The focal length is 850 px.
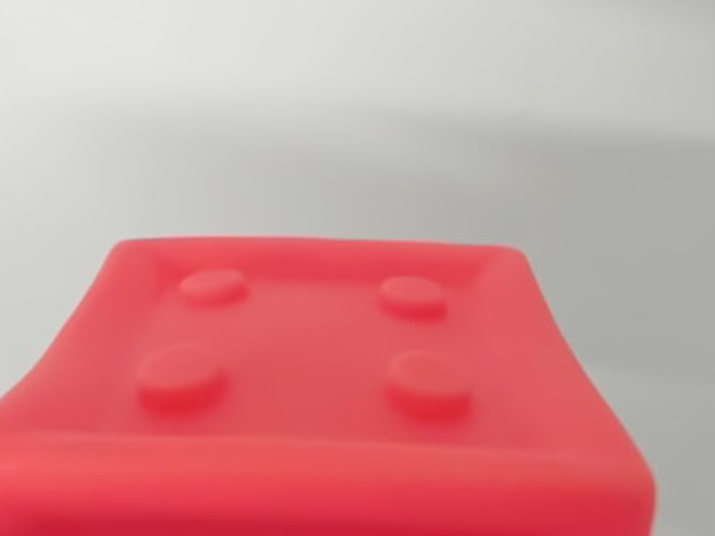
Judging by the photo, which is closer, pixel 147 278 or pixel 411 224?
pixel 147 278

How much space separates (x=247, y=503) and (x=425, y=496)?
0.014m

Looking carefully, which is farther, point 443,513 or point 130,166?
point 130,166

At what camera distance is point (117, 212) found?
209mm

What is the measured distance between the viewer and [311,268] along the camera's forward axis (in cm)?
10.2

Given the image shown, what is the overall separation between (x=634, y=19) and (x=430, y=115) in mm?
51

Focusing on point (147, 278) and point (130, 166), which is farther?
point (130, 166)

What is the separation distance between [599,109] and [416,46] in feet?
0.151

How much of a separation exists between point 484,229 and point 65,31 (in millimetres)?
111

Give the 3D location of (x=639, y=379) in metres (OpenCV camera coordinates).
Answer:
(0.073, 0.029, 0.227)

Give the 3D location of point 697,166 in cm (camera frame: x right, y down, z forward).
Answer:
(8.2, -2.5, 21.0)

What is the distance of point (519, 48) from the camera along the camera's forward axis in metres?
0.200

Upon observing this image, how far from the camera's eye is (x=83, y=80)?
7.82 inches

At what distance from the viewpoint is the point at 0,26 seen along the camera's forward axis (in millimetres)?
194

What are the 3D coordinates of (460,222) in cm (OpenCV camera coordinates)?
(2.5, -1.1, 21.2)

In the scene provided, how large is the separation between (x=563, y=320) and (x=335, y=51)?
0.292ft

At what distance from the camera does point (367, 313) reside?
3.70 inches

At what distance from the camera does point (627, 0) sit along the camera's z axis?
19.7 cm

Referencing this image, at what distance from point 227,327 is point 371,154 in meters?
0.123

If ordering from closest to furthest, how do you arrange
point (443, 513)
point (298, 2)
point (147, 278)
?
point (443, 513)
point (147, 278)
point (298, 2)

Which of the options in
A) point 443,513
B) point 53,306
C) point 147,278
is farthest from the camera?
point 53,306

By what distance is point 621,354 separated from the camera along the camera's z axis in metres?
0.225

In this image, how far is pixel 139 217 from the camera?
0.687ft
